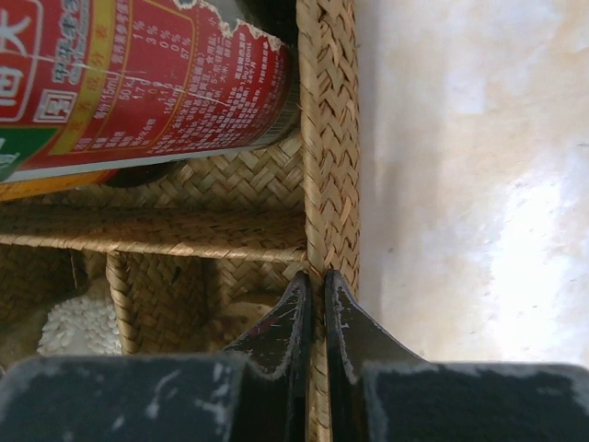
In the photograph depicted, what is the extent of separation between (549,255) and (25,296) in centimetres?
25.5

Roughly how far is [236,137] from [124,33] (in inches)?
2.22

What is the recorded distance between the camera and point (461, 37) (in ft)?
0.505

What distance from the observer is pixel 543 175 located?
0.155 meters

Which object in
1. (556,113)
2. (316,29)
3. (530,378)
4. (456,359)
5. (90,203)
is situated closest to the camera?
(530,378)

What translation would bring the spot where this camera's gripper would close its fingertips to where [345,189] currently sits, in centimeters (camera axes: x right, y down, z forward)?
(1.0, -3.4, 0.8)

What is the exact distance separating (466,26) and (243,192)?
0.398 ft

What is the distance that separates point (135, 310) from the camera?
168 millimetres

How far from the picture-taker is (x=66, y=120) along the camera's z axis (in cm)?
9.2

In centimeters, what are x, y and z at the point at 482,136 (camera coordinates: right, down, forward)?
(7.9, -3.5, 16.0)

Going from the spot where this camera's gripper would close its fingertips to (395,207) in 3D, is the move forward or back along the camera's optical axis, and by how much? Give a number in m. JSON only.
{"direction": "forward", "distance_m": 0.030}

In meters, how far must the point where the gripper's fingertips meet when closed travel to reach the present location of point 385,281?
0.052

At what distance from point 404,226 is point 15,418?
0.164m

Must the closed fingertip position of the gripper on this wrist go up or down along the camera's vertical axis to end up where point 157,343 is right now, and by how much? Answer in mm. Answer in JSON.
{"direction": "down", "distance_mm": 32}

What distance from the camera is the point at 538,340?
17.0 cm

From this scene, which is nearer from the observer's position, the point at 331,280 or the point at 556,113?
the point at 331,280

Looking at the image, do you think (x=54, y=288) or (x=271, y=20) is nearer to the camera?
(x=271, y=20)

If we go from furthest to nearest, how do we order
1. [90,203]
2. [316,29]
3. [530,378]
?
1. [90,203]
2. [316,29]
3. [530,378]

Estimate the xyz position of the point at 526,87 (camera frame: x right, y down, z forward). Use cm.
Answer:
(9.3, -5.3, 15.0)

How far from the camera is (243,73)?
129mm

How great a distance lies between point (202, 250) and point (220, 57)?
0.064m

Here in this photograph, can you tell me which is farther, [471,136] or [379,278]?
[379,278]

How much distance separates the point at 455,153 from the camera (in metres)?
0.165

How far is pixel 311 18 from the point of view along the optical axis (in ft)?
0.396

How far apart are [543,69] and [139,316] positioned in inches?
7.51

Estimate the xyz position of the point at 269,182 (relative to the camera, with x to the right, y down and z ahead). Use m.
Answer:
(-0.011, -0.018, 0.191)

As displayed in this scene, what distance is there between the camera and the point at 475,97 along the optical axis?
0.516ft
